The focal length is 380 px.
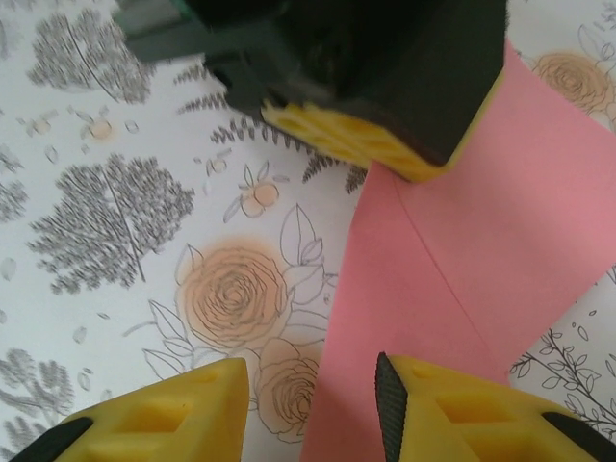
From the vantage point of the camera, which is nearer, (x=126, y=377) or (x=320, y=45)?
(x=320, y=45)

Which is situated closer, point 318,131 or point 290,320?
point 318,131

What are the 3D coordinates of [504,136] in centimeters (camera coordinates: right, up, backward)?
(8.3, 4.0, -15.9)

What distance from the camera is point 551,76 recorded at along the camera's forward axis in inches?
7.48

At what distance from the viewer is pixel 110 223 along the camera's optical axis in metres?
0.150

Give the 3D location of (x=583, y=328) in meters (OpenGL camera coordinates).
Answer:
(0.104, -0.037, -0.141)

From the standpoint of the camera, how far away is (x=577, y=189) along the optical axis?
152 millimetres

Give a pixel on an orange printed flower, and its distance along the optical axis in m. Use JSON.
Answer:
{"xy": [236, 294], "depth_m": 0.141}

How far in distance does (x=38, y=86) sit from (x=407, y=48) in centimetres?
18.2

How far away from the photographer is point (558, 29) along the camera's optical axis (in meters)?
0.204

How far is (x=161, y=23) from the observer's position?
81mm

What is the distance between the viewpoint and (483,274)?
0.466 ft

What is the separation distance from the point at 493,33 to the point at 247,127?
0.108 m

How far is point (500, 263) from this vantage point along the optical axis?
14.3cm

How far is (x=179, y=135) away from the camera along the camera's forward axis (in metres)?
0.167

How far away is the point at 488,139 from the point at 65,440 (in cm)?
16.7

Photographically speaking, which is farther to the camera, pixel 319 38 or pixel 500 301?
pixel 500 301

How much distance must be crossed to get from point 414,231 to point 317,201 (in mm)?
41
